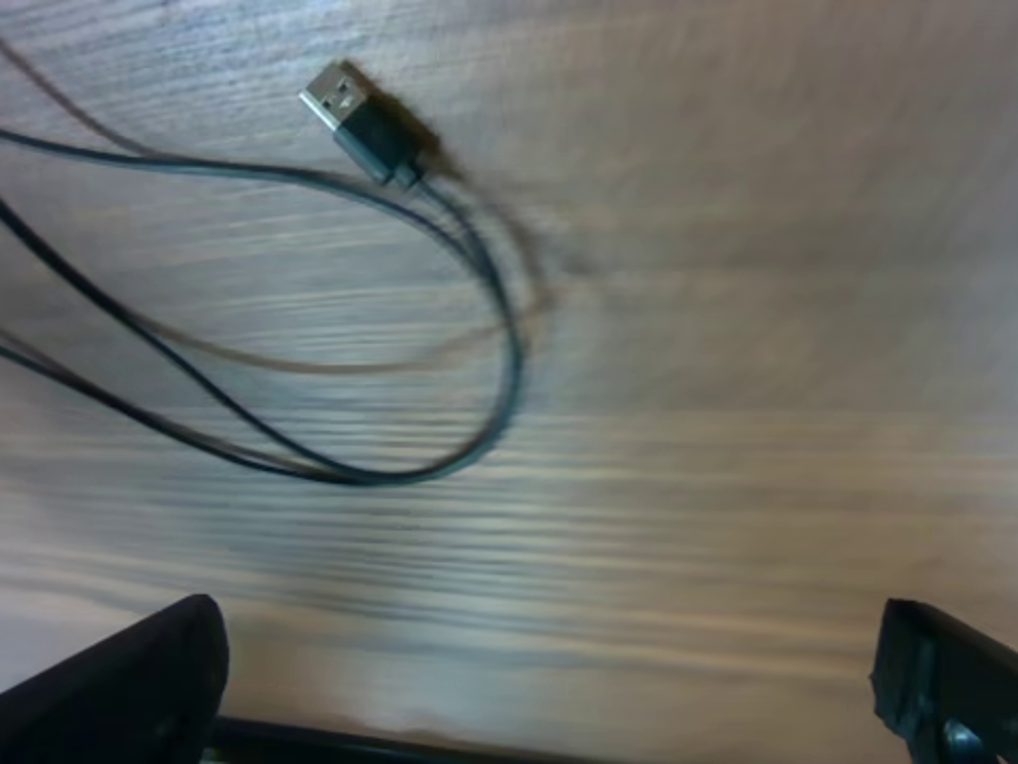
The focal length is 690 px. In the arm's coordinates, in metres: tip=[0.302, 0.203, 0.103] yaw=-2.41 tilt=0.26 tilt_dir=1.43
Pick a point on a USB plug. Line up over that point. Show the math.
USB plug: pixel (363, 119)
Going straight down, the gripper lands at: (646, 278)
Offset right in the picture ≈ -0.074 m
Offset up in the picture ≈ 0.040 m
Picture right, in the arm's axes = (cos(yaw), sin(yaw)) = (cos(-2.41), sin(-2.41)) = (-0.744, -0.668)
Picture up, in the arm's axes = (-sin(yaw), cos(yaw)) = (0.668, -0.744)
Move = offset right × picture right + offset up × picture up = -0.074 × (-0.744, -0.668) + 0.040 × (0.668, -0.744) = (0.082, 0.020) m
Goal = tip + move = (0.302, 0.203) + (0.082, 0.020) = (0.384, 0.223) m
Distance to move = √(0.082² + 0.020²) = 0.084 m
Lined up to begin with (within 0.02 m)? 0.084 ≥ 0.02, so no
